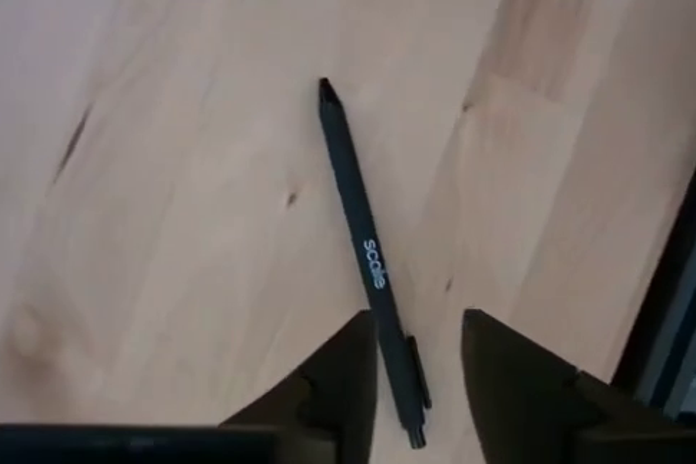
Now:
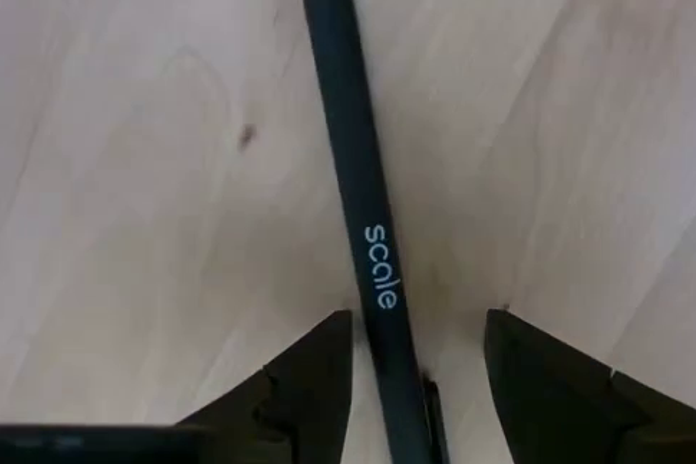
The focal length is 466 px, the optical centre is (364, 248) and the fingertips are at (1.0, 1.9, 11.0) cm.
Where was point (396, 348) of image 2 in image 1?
[387, 312]
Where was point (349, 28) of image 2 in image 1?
[347, 138]
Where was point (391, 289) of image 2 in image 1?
[381, 276]
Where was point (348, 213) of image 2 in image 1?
[352, 234]
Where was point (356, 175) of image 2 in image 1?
[357, 215]
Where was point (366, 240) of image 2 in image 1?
[365, 248]
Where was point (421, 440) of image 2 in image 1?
[409, 377]
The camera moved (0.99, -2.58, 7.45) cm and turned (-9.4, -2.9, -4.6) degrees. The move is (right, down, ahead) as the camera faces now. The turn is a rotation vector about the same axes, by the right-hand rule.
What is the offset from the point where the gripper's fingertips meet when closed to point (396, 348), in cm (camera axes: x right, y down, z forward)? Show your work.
Same point in image 1: (387, 312)
Lens distortion: small
Without the rotation = (387, 312) rotated by (9.4, 2.9, 4.6) degrees = (408, 238)
Disparity in y = 238 - 348 = -110 px
Pixels from centre = 238 - 248 = -10 px
Depth = (focal length * move down - pixels from centre * move ahead) / disparity = (466 * (-2.58) - (-10) * 7.45) / (-110) = (-1202.28 - (-74.5)) / (-110) = -1127.78 / (-110) = 10.3 cm
Right of the camera = (x - centre x) * depth / focal length = (396 - 364) * 10.3 / 466 = 0.7 cm
Down from the camera = (y - centre y) * depth / focal length = (348 - 248) * 10.3 / 466 = 2.2 cm
Offset = (right, down, depth) - fingertips = (0.7, 2.2, 10.3) - (1.0, 1.9, 11.0) = (-0.3, 0.3, -0.7) cm
Between the fingers? yes
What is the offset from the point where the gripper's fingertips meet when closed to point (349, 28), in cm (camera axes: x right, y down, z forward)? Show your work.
Same point in image 1: (347, 138)
Lens distortion: small
Without the rotation = (347, 138) rotated by (9.4, 2.9, 4.6) degrees = (383, 53)
Disparity in x = 383 - 349 = 34 px
Pixels from centre = 383 - 364 = 19 px
Depth = (focal length * move right - pixels from centre * move ahead) / disparity = (466 * 0.99 - 19 * 7.45) / 34 = (461.34 - 141.55) / 34 = 319.79 / 34 = 9.4 cm
Right of the camera = (x - centre x) * depth / focal length = (349 - 364) * 9.4 / 466 = -0.3 cm
Down from the camera = (y - centre y) * depth / focal length = (28 - 248) * 9.4 / 466 = -4.4 cm
Offset = (right, down, depth) - fingertips = (-0.3, -4.4, 9.4) - (1.0, 1.9, 11.0) = (-1.3, -6.3, -1.6) cm
Between the fingers? no
